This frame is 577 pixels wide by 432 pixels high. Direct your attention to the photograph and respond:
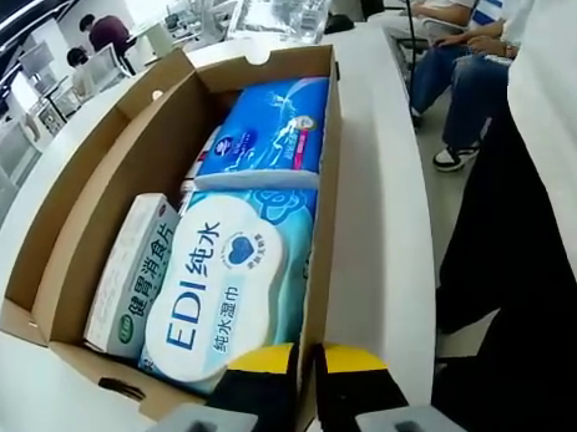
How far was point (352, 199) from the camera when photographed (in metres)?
0.220

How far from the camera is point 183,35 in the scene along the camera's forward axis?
254.3 centimetres

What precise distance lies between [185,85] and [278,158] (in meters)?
0.155

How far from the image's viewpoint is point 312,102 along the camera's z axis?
207 mm

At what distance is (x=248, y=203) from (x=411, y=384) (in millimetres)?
159

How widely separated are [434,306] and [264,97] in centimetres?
22.4

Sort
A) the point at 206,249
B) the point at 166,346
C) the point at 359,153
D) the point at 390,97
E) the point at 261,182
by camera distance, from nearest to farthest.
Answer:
1. the point at 166,346
2. the point at 206,249
3. the point at 261,182
4. the point at 359,153
5. the point at 390,97

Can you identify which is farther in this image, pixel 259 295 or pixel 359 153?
pixel 359 153

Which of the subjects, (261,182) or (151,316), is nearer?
(151,316)

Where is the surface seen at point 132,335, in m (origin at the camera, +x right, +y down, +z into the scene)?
(-0.102, 0.075, 0.136)

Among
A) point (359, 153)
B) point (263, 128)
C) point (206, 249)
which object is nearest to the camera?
point (206, 249)

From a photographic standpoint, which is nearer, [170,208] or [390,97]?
[170,208]

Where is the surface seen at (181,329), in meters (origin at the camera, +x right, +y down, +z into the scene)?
(-0.057, 0.058, 0.122)

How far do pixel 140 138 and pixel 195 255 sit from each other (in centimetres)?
12.1

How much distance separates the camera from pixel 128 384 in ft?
0.300

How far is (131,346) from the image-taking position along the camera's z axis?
0.133 metres

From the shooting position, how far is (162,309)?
130mm

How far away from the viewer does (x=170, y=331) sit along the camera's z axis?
0.122 metres

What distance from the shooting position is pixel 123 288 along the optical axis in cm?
13.8

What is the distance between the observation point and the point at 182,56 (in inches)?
9.55

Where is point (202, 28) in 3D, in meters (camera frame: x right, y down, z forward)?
(-0.745, -1.602, 1.736)

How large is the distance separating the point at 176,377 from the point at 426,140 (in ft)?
4.810

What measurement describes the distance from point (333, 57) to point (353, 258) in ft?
0.583
